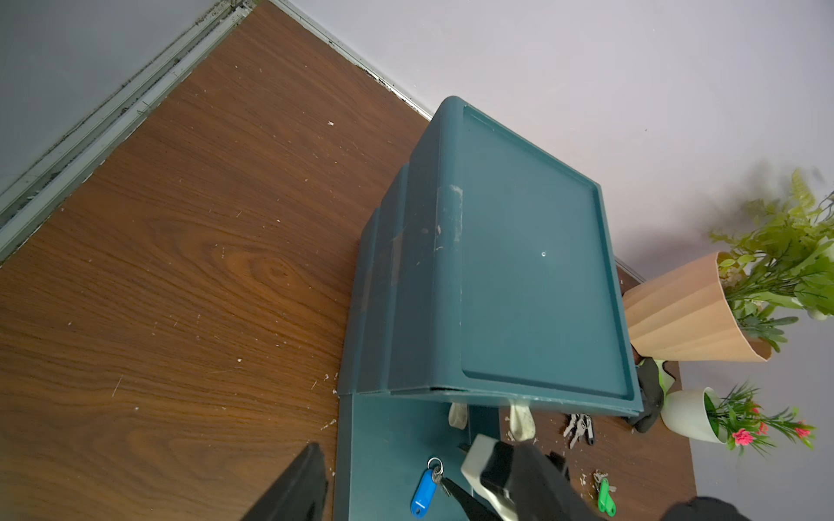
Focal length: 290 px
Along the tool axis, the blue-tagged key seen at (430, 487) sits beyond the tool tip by 6 in.
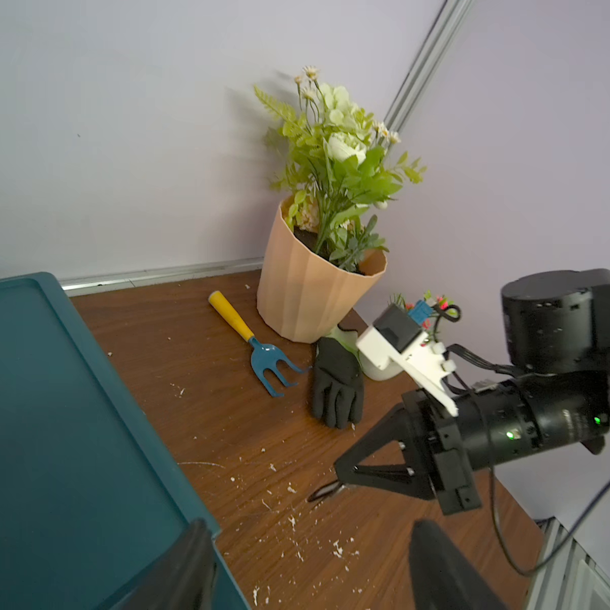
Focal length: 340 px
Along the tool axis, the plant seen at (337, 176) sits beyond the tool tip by 16 in.
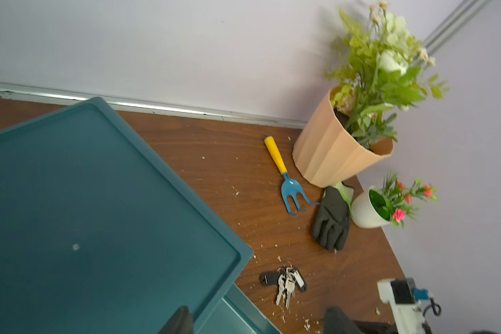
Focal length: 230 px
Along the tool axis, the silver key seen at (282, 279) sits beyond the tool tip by 10 in.
